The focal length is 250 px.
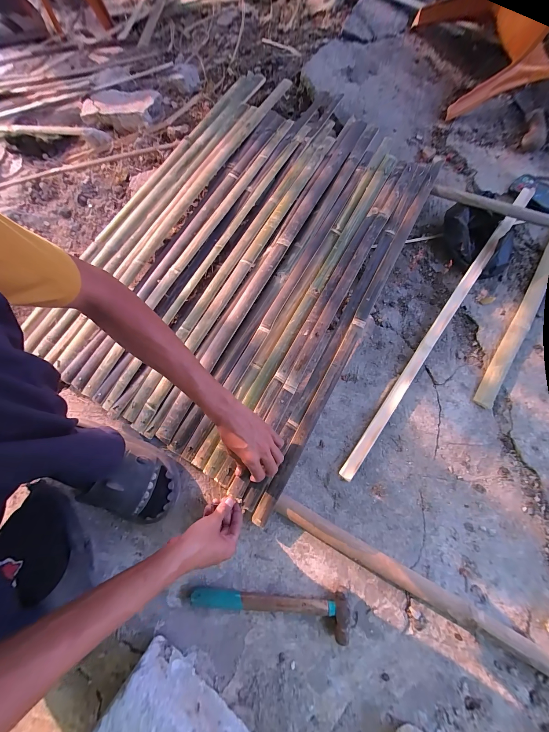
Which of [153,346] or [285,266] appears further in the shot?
[285,266]

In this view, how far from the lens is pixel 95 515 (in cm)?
51.2

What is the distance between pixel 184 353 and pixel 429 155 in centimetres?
93.4

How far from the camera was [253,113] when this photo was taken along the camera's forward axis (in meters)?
0.749

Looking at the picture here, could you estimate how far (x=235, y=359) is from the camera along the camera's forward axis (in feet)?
1.810

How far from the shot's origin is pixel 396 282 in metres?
0.653

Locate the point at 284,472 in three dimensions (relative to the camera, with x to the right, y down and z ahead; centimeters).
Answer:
(1.9, 20.7, 49.3)

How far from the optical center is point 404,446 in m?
0.539

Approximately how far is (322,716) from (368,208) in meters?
1.012

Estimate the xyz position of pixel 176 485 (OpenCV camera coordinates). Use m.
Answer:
(-0.191, 0.233, 0.495)

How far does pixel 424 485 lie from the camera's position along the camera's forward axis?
52.3cm

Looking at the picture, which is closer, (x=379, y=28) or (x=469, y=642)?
(x=469, y=642)

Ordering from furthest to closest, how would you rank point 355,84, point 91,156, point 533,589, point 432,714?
1. point 91,156
2. point 355,84
3. point 533,589
4. point 432,714

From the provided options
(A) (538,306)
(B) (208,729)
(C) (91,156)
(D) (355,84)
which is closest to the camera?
(B) (208,729)

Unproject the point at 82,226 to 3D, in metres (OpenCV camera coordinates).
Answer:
(-0.565, -0.410, 0.746)

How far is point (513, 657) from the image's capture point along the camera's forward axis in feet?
1.474

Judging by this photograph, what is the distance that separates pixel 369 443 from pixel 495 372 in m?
0.333

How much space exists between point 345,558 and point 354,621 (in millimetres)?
99

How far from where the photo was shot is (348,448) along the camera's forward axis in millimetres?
532

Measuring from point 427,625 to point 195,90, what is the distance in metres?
1.666

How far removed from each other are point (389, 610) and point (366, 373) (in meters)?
0.447

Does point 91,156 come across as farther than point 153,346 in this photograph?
Yes

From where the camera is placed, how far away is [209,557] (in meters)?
0.397
